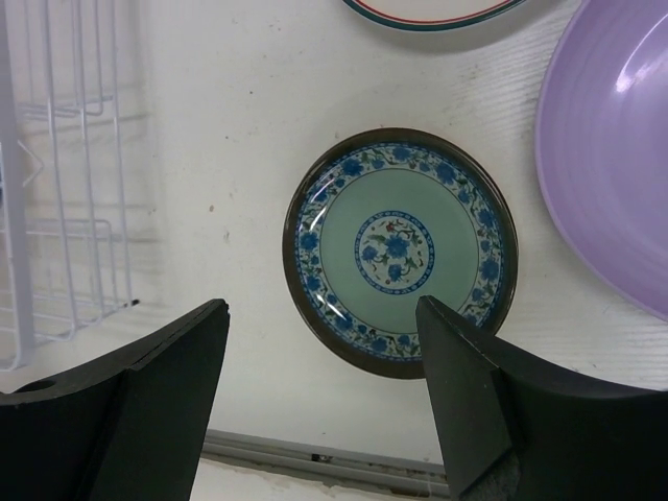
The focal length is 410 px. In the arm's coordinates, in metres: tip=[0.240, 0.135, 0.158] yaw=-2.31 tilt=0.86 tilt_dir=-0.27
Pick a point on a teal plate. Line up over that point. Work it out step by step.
Teal plate: pixel (400, 251)
Spot straight below the gripper: (418, 260)
Error right in the picture ~ -0.013 m
Error up in the picture ~ 0.005 m
Picture right, in the arm's axes = (cos(yaw), sin(yaw)) = (cos(-2.31), sin(-2.31)) = (-0.674, -0.739)
Picture up, in the arm's axes = (-sin(yaw), cos(yaw)) = (0.739, -0.674)
Move = error right * picture right + error up * picture up = -0.013 * (-0.674, -0.739) + 0.005 * (0.739, -0.674) = (0.012, 0.006) m
New position = tip + move = (0.240, 0.135) + (0.012, 0.006) = (0.252, 0.141) m
Distance to move = sqrt(0.012**2 + 0.006**2) = 0.013 m
Lined up before moving (within 0.02 m)? 0.013 < 0.02, so yes
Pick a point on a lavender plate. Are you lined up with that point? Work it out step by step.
Lavender plate: pixel (616, 146)
Spot straight below the gripper: (418, 260)
Error right in the picture ~ 0.099 m
Error up in the picture ~ 0.063 m
Picture right, in the arm's axes = (cos(yaw), sin(yaw)) = (cos(-2.31), sin(-2.31)) = (-0.674, -0.739)
Picture up, in the arm's axes = (-sin(yaw), cos(yaw)) = (0.739, -0.674)
Move = error right * picture right + error up * picture up = 0.099 * (-0.674, -0.739) + 0.063 * (0.739, -0.674) = (-0.020, -0.116) m
New position = tip + move = (0.240, 0.135) + (-0.020, -0.116) = (0.220, 0.019) m
Distance to move = sqrt((-0.020)**2 + (-0.116)**2) = 0.118 m
Lined up (within 0.02 m)? 0.118 >= 0.02, so no
